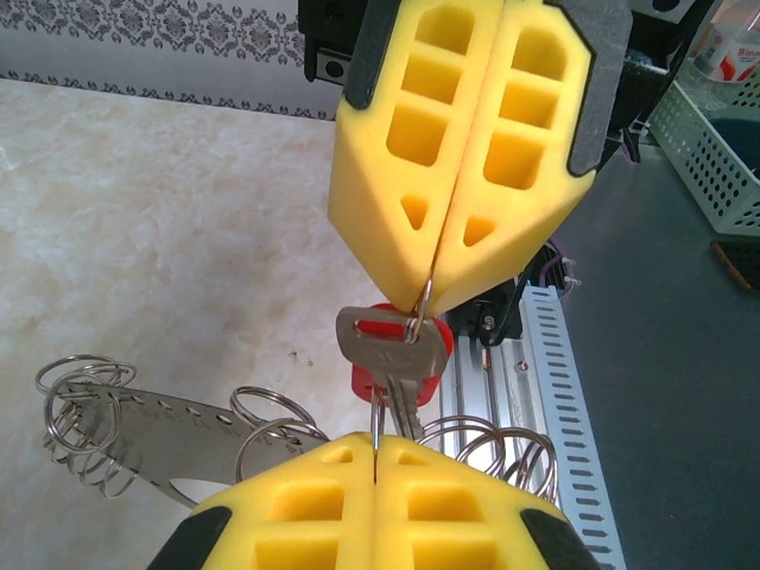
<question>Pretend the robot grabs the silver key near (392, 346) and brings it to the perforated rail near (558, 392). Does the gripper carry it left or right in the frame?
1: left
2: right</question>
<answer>2</answer>
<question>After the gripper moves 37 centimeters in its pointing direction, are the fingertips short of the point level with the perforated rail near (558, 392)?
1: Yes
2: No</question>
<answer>2</answer>
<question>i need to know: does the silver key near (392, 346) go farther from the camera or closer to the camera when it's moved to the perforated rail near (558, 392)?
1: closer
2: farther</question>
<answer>2</answer>
